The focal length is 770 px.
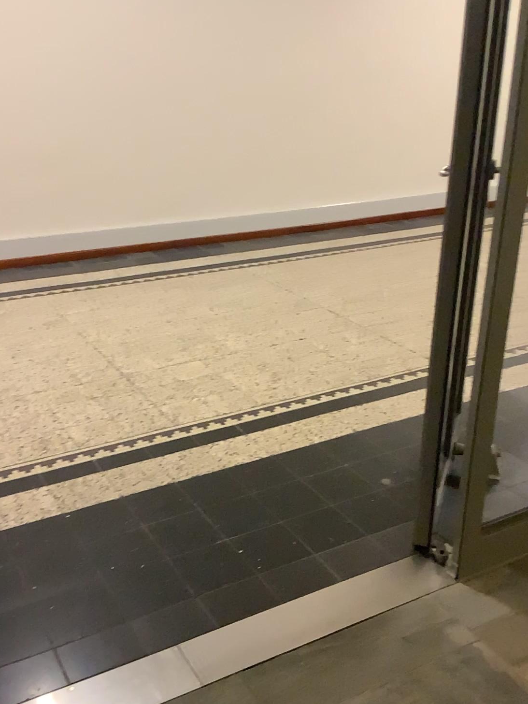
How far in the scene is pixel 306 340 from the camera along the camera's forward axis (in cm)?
405

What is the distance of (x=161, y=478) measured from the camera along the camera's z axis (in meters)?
2.76

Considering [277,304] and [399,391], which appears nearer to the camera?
[399,391]

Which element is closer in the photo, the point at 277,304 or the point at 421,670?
the point at 421,670

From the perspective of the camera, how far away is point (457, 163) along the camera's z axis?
2347mm

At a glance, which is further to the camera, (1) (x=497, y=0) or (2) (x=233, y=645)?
(1) (x=497, y=0)

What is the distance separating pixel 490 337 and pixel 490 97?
2.30 ft

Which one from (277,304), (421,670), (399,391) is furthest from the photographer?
(277,304)

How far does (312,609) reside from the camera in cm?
210

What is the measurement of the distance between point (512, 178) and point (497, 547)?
1119mm

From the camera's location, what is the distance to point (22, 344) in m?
3.99

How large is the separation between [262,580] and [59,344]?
2177mm

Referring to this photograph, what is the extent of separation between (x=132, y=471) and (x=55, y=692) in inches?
41.6

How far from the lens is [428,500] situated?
2310mm

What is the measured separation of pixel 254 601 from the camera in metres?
2.13

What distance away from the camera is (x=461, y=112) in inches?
90.4

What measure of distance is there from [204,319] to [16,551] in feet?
7.23

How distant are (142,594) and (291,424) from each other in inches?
46.7

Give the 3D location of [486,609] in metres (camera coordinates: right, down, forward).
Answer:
(0.62, 0.71, 2.12)

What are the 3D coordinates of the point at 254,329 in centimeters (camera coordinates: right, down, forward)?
(-5, -12, 419)

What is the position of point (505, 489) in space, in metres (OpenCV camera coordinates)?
(0.82, 0.47, 2.61)

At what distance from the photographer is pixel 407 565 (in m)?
2.29

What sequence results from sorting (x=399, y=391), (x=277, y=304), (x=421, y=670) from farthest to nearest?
1. (x=277, y=304)
2. (x=399, y=391)
3. (x=421, y=670)
